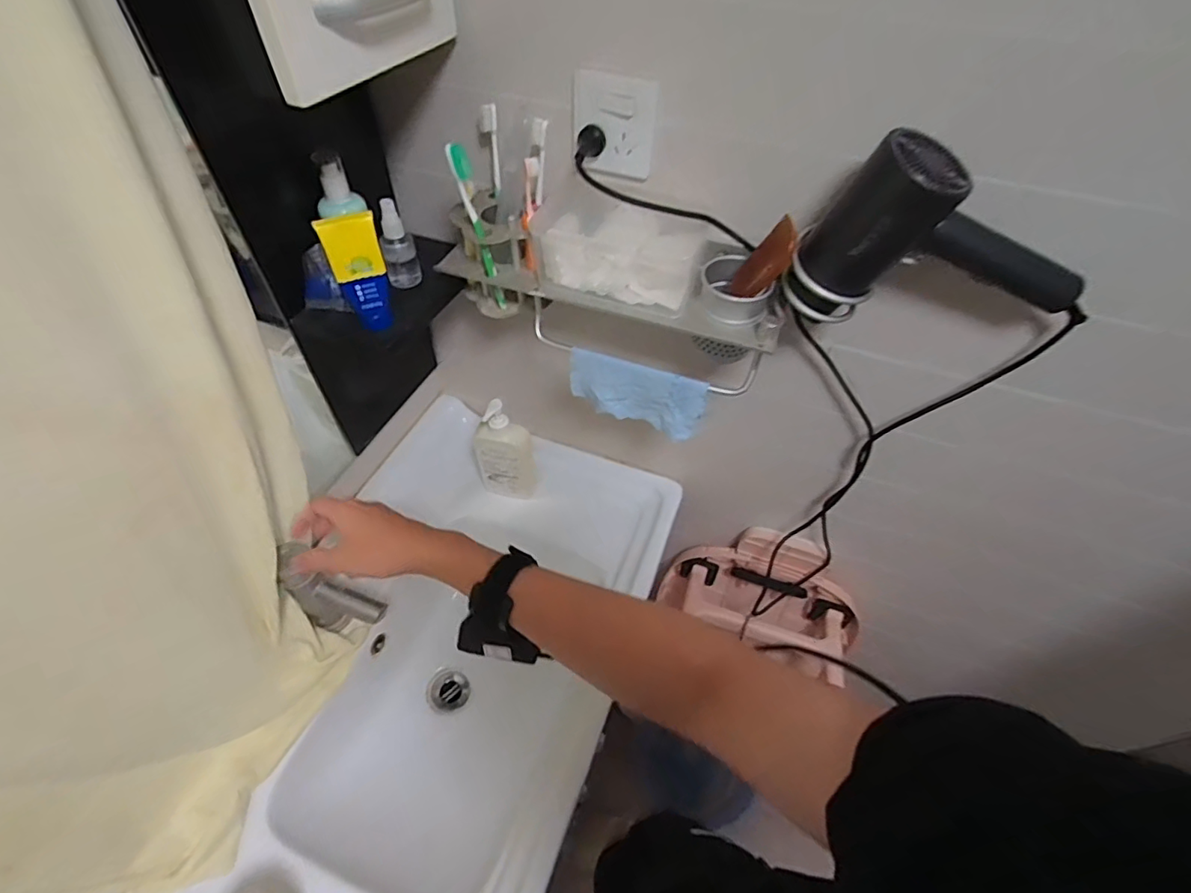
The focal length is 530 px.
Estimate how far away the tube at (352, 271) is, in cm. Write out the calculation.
Edges: (341, 215), (373, 331)
Actual size ≈ 12.4 cm
Size in pixels = √((373 − 341)² + (331 − 215)²) = 120 px
Distance from the camera = focal length × actual size ÷ size in pixels = 530 × 12.4 ÷ 120 = 54.8 cm
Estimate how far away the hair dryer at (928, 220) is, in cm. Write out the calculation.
Edges: (786, 278), (1082, 278)
Actual size ≈ 25.2 cm
Size in pixels = 1082 − 786 = 296 px
Distance from the camera = focal length × actual size ÷ size in pixels = 530 × 25.2 ÷ 296 = 45.1 cm
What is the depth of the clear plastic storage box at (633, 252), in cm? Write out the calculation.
Edges: (542, 233), (694, 275)
Actual size ≈ 17.1 cm
Size in pixels = √((694 − 542)² + (275 − 233)²) = 158 px
Distance from the camera = focal length × actual size ÷ size in pixels = 530 × 17.1 ÷ 158 = 57.4 cm
